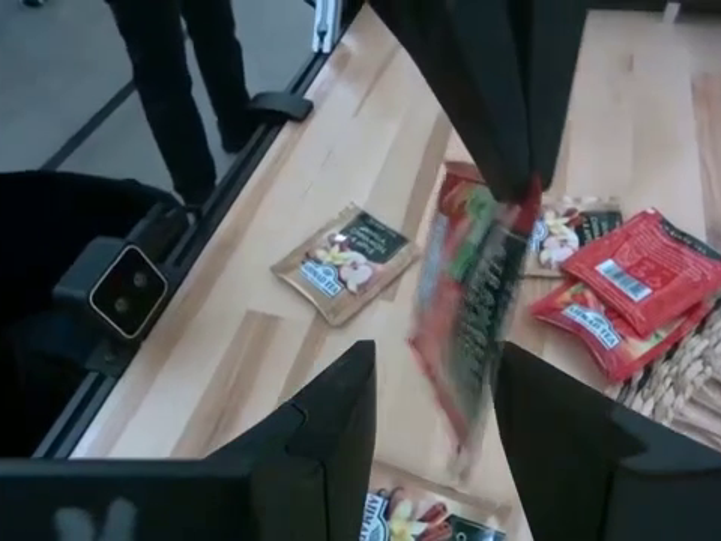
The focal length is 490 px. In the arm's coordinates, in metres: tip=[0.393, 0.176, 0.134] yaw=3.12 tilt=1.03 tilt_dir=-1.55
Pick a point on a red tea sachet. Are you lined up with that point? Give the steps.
Red tea sachet: pixel (469, 307)
Where the gripper would land if lowered straight down: (434, 506)
Offset right in the picture: about 0.009 m
Offset up in the picture: about 0.008 m
Picture right, in the arm's axes = (cos(yaw), sin(yaw)) = (cos(3.12), sin(3.12)) = (-1.000, 0.022)
Picture up, in the arm's axes = (-sin(yaw), cos(yaw)) = (-0.022, -1.000)
Move = offset right * picture right + offset up * picture up = 0.009 * (-1.000, 0.022) + 0.008 * (-0.022, -1.000) = (-0.009, -0.008) m
Target = tip + move = (0.393, 0.176) + (-0.009, -0.008) = (0.384, 0.168) m
Length of the move = sqrt((-0.009)^2 + (-0.008)^2) = 0.012 m
Lined up (within 0.02 m)? 0.012 < 0.02, so yes
